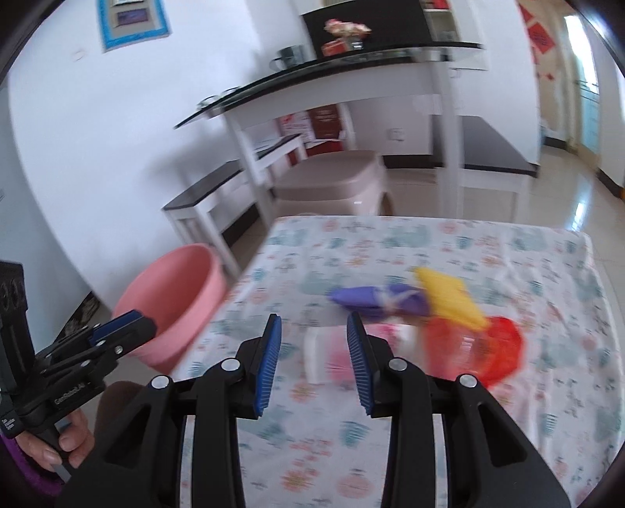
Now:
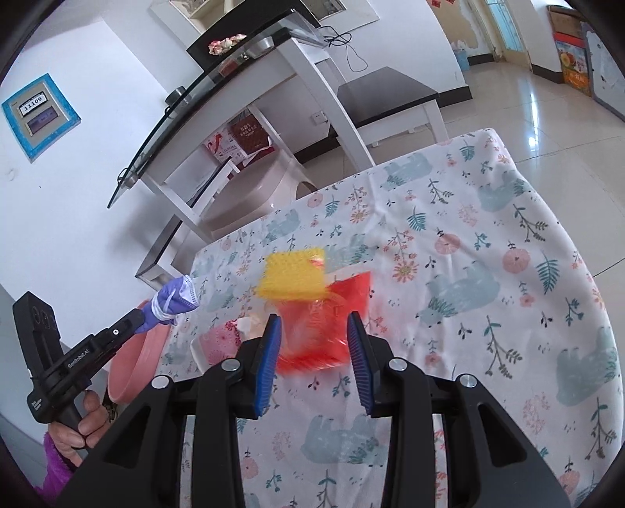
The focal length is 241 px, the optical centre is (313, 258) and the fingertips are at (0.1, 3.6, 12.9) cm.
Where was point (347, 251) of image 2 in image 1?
[482, 290]
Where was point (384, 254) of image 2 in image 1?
[513, 305]
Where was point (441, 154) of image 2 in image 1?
[553, 238]
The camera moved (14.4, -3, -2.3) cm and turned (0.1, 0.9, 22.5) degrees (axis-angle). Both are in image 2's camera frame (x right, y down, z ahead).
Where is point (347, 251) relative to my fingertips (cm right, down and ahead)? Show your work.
Same point in image 1: (482, 290)
Lens distortion: too large to triangulate
Estimated depth ≈ 23.5 cm
Right of the camera = (x − centre x) × depth ÷ focal length = (347 − 313) × 23.5 ÷ 241 = 3.3 cm
Down from the camera = (y − centre y) × depth ÷ focal length = (251 − 258) × 23.5 ÷ 241 = -0.7 cm
From the fingertips = (right, down, depth) − fingertips = (3.3, -0.7, 23.5) − (0.1, 3.6, 12.9) = (3.2, -4.3, 10.6) cm
Between the fingers? no
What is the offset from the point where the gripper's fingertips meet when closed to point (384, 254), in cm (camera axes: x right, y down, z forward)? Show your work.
Same point in image 1: (513, 305)
Lens distortion: too large to triangulate
Estimated depth ≈ 20.7 cm
Right of the camera ≈ 6.3 cm
Down from the camera ≈ -0.3 cm
From the fingertips = (right, down, depth) − fingertips = (6.3, -0.3, 20.7) − (0.1, 3.6, 12.9) = (6.2, -3.9, 7.8) cm
Between the fingers? no
